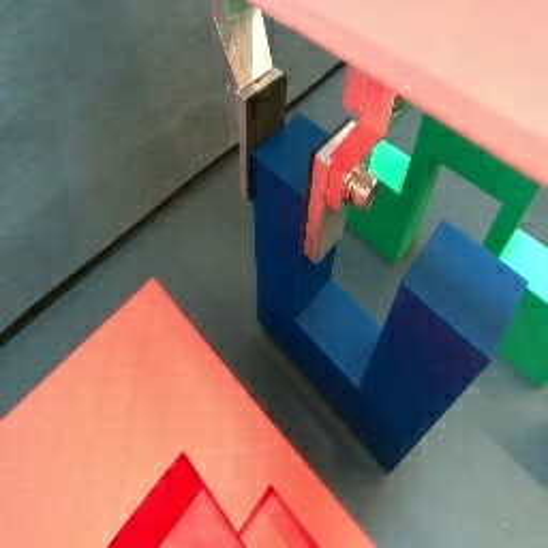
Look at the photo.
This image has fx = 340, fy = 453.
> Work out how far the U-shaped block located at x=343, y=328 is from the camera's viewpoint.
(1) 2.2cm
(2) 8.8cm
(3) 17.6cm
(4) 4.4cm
3
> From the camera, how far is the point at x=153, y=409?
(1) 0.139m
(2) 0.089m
1
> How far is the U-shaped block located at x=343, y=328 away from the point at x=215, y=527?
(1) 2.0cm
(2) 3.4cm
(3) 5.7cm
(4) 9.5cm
4
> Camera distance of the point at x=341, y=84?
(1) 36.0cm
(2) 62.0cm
1
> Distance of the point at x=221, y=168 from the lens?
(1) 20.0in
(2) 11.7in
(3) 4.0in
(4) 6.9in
2
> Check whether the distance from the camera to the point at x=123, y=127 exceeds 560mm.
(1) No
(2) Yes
1
